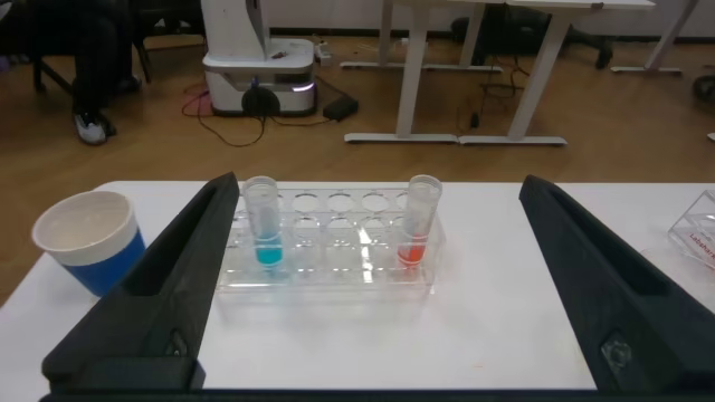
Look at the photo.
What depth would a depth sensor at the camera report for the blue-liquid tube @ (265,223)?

332 millimeters.

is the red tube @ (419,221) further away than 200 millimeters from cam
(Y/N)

Y.

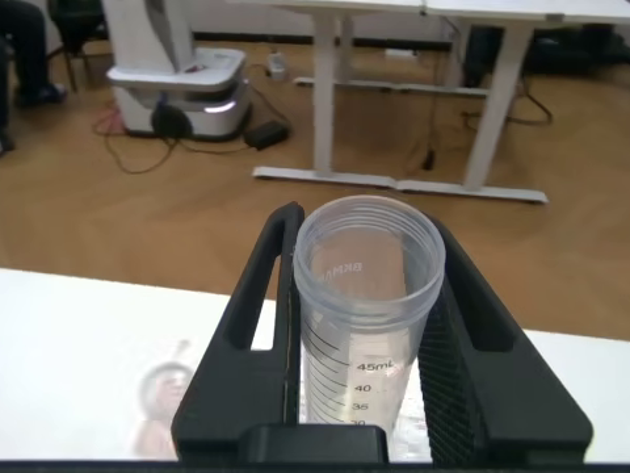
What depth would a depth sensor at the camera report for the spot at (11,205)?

1700 millimeters.

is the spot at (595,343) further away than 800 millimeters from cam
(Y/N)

N.

